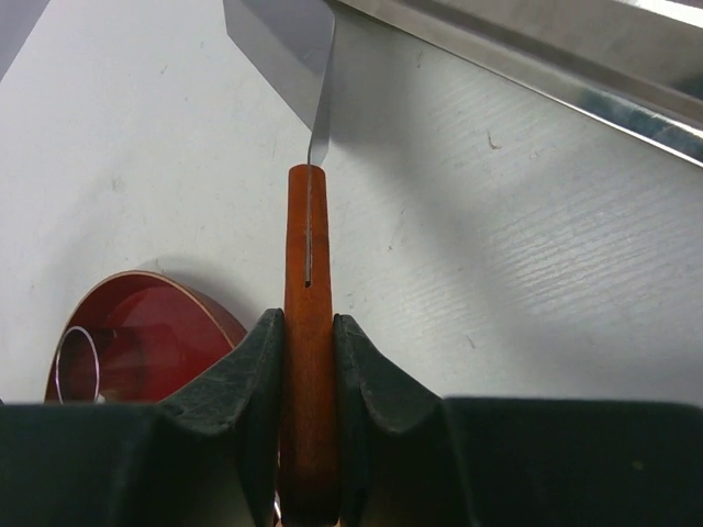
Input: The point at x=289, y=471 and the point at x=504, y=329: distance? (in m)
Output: ~0.126 m
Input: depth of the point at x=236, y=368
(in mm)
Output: The camera is 94 mm from the point at x=236, y=368.
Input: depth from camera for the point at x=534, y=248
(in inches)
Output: 7.7 in or so.
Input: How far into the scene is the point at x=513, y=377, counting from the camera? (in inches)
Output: Somewhere near 7.8 in.
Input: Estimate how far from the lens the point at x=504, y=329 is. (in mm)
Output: 201 mm or so.
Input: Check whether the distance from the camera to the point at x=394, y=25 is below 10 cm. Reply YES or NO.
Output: NO
